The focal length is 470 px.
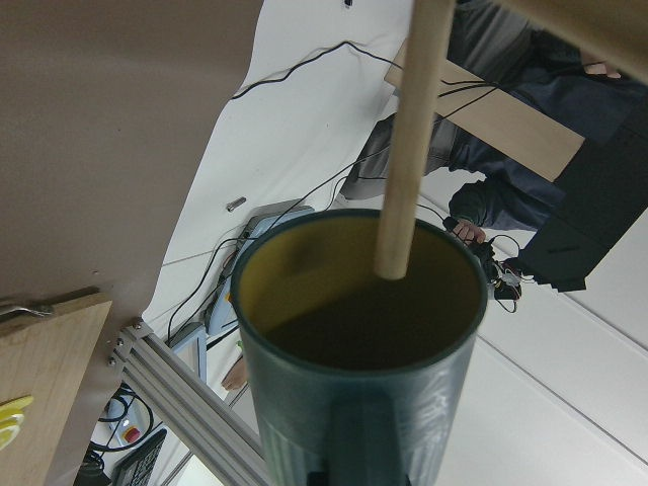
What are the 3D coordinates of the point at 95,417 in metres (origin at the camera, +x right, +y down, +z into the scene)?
(-0.307, 0.231, 0.630)

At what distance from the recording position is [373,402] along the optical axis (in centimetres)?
13.2

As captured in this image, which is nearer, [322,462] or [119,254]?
[322,462]

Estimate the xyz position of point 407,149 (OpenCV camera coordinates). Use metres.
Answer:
(0.023, -0.027, 0.130)

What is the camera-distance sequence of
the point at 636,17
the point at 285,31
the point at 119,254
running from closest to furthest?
the point at 636,17 < the point at 119,254 < the point at 285,31

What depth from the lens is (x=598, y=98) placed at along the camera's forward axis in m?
1.18

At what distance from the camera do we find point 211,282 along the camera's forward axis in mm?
916

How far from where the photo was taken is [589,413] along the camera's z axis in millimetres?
2164

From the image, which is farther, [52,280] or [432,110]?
[52,280]

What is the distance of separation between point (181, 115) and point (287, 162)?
0.46 m

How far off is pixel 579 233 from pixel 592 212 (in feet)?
0.14

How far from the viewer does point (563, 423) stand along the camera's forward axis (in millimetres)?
2218

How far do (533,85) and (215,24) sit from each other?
1.07 m

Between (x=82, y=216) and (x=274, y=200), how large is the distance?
1.794 feet

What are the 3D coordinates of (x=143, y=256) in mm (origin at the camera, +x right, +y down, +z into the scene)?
(-193, 12, 501)

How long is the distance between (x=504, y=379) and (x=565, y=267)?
1.60 metres

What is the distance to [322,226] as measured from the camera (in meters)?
0.19

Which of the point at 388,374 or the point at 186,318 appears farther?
the point at 186,318

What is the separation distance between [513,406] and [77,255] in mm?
2333

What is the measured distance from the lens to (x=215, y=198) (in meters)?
0.74

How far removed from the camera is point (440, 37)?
4.48 inches

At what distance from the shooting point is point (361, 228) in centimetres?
19.6

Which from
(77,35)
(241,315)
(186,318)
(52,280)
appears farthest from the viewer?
(186,318)
